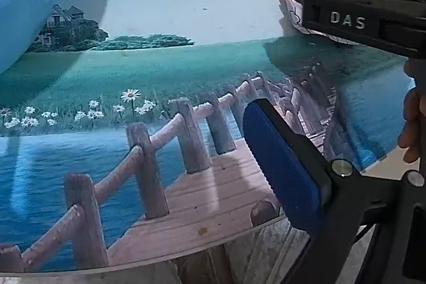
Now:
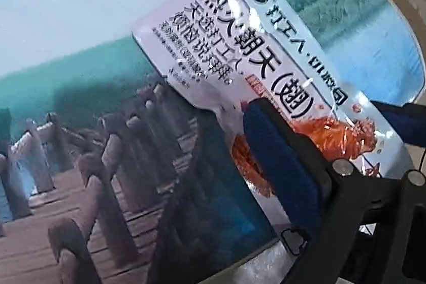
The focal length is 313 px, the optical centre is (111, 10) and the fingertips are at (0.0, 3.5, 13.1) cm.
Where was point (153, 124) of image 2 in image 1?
[314, 86]
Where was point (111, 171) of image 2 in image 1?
[297, 109]
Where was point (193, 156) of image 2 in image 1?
[335, 107]
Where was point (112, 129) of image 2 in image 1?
[294, 85]
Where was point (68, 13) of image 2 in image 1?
[257, 14]
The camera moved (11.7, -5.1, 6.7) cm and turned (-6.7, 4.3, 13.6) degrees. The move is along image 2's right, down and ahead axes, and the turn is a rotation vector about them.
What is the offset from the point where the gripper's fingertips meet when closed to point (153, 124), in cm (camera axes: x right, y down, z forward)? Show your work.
Same point in image 1: (314, 86)
Lens distortion: too large to triangulate
Estimated depth ≈ 12.9 cm
Right of the camera ≈ 1.8 cm
Down from the camera ≈ 4.9 cm
From the fingertips = (right, down, depth) − fingertips = (1.8, 4.9, 12.9) − (0.0, 3.5, 13.1) = (1.8, 1.4, -0.2) cm
Would closing now pinch that exact spot? maybe
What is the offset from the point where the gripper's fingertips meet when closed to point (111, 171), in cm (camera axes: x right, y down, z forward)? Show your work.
Same point in image 1: (297, 109)
Lens distortion: too large to triangulate
Estimated depth ≈ 11.7 cm
Right of the camera ≈ 0.0 cm
Down from the camera ≈ 6.7 cm
From the fingertips = (right, down, depth) − fingertips = (0.0, 6.7, 11.7) − (0.0, 3.5, 13.1) = (0.0, 3.2, -1.4) cm
Would closing now pinch that exact spot? no
